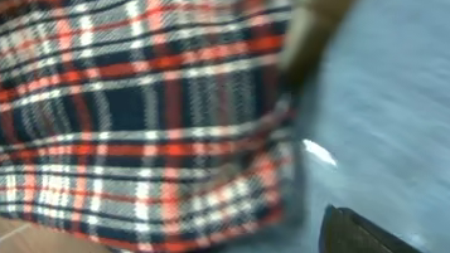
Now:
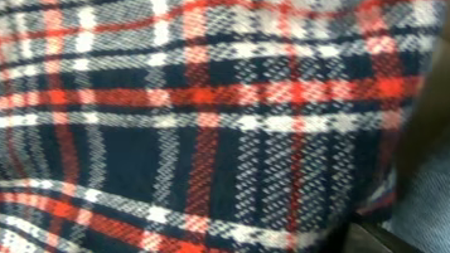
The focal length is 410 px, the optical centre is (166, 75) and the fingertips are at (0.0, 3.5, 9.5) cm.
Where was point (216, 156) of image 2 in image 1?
[177, 94]
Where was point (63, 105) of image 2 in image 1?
[76, 80]
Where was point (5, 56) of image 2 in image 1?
[32, 53]
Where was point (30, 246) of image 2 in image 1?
[65, 178]
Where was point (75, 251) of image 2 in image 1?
[100, 170]
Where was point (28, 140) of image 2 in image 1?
[55, 107]
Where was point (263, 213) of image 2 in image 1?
[208, 118]
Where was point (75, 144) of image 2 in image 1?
[87, 105]
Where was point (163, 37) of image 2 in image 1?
[137, 30]
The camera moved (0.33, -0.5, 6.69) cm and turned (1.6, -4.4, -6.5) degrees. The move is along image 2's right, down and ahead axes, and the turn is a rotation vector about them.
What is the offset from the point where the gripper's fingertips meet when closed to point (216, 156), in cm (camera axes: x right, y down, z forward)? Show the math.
Same point in image 1: (177, 94)
Lens distortion: small
Without the rotation = (177, 94) rotated by (-1.6, 4.4, 6.5) degrees = (206, 109)
Shift in y = 109 − 156 = -47 px
Pixels from centre = 109 − 75 = 34 px
Depth = (focal length × move down − pixels from centre × move ahead) ÷ shift = (410 × (-0.5) − 34 × 6.69) ÷ (-47) = (-205 − 227.46) ÷ (-47) = -432.46 ÷ (-47) = 9.2 cm
Right of the camera = (x − centre x) × depth ÷ focal length = (216 − 166) × 9.2 ÷ 410 = 1.1 cm
Down from the camera = (y − centre y) × depth ÷ focal length = (156 − 75) × 9.2 ÷ 410 = 1.8 cm
From the fingertips = (right, down, depth) − fingertips = (1.1, 1.8, 9.2) − (0.0, 3.5, 9.5) = (1.1, -1.7, -0.3) cm
If I closed now, would that point be between the fingertips? maybe
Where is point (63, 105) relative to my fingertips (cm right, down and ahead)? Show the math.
Same point in image 1: (76, 80)
Lens distortion: small
Without the rotation = (76, 80) rotated by (-1.6, 4.4, 6.5) degrees = (108, 83)
Shift in x = 108 − 63 = 45 px
Pixels from centre = 108 − 166 = -58 px
Depth = (focal length × move right − pixels from centre × move ahead) ÷ shift = (410 × 0.33 − (-58) × 6.69) ÷ 45 = (135.3 − (-388.02)) ÷ 45 = 523.32 ÷ 45 = 11.6 cm
Right of the camera = (x − centre x) × depth ÷ focal length = (63 − 166) × 11.6 ÷ 410 = -2.9 cm
Down from the camera = (y − centre y) × depth ÷ focal length = (105 − 75) × 11.6 ÷ 410 = 0.8 cm
From the fingertips = (right, down, depth) − fingertips = (-2.9, 0.8, 11.6) − (0.0, 3.5, 9.5) = (-2.9, -2.7, 2.1) cm
If I closed now, would that point be between the fingertips? no
